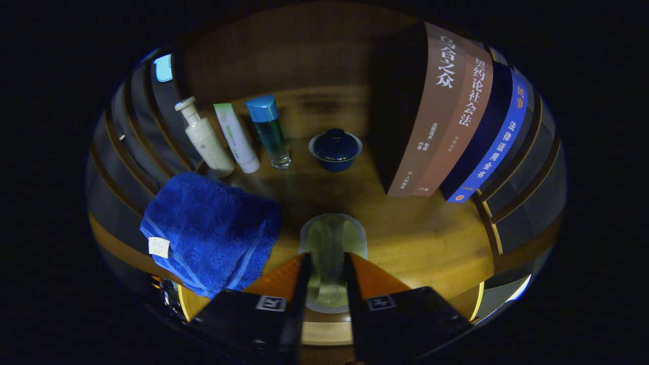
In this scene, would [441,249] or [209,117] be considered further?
[209,117]

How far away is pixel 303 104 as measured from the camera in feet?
0.815

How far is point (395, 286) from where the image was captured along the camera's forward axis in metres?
0.076

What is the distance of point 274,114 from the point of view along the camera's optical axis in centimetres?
17.6

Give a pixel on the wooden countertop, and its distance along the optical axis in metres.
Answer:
(431, 238), 0.180 metres

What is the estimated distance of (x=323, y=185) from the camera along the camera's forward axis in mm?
247

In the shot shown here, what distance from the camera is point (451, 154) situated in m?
0.146

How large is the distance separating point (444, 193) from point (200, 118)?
15.63 inches

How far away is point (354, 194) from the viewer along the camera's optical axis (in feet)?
0.768

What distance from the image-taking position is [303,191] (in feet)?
0.789

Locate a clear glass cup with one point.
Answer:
(332, 248)

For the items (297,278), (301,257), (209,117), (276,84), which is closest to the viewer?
(297,278)

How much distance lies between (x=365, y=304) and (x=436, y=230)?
0.181m

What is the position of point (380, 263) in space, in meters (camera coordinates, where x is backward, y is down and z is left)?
(-0.168, 0.099, -0.060)

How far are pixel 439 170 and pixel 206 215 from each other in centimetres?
27.7

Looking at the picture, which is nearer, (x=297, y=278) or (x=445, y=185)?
(x=297, y=278)

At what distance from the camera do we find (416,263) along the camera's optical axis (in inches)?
6.39

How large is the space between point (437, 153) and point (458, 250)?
15.6cm

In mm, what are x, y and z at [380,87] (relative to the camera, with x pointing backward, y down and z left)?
(-217, -194, -87)
